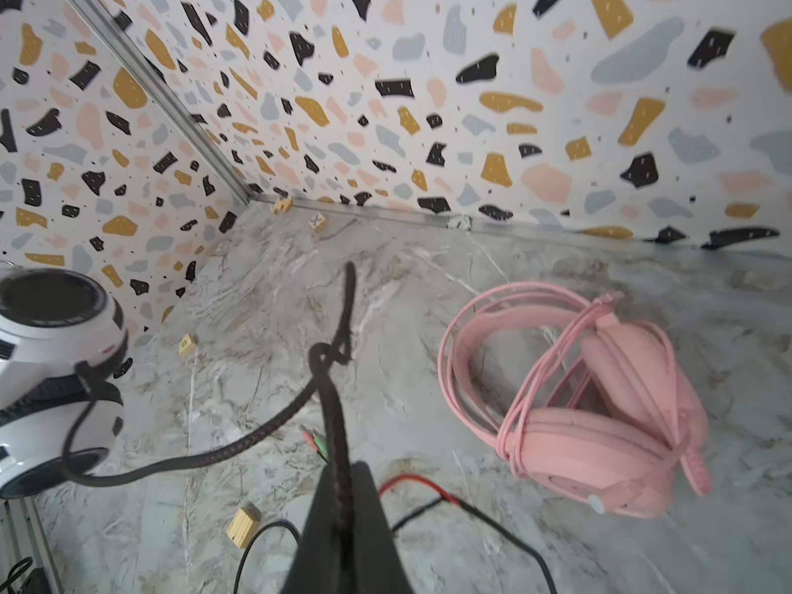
For the white headphones at (39, 319) to get to the wooden block at (243, 527), it must be dragged across the image to the right.
the depth move for the white headphones at (39, 319) to reach the wooden block at (243, 527), relative to the camera, is farther
Since the pink headphones at (605, 461) won't move, the white headphones at (39, 319) must go to the right in the image to meet it.
